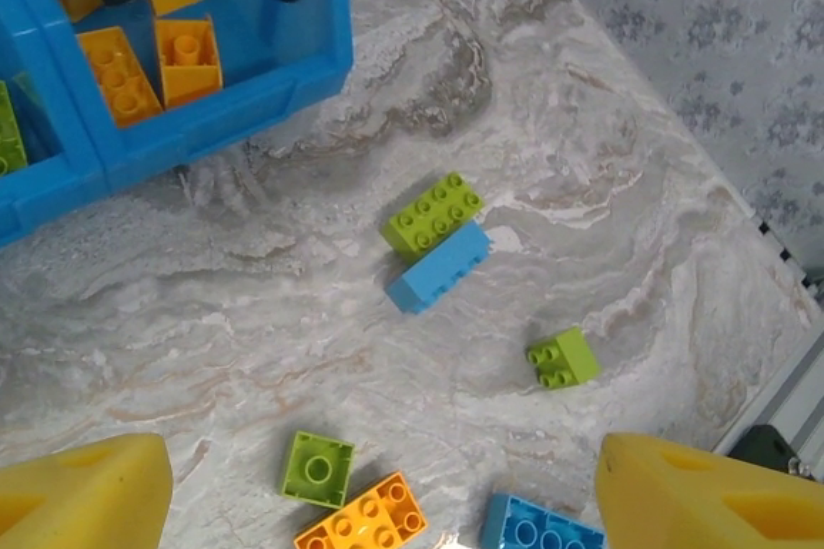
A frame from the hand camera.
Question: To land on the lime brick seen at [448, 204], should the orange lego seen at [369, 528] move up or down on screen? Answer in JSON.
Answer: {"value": "up"}

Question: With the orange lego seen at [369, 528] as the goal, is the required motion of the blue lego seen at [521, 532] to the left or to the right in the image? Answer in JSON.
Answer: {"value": "left"}

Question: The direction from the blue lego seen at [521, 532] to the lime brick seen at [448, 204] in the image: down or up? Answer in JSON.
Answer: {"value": "up"}

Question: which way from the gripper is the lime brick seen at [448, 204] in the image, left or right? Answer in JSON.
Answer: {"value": "right"}

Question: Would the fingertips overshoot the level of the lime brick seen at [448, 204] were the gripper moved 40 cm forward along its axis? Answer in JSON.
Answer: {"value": true}

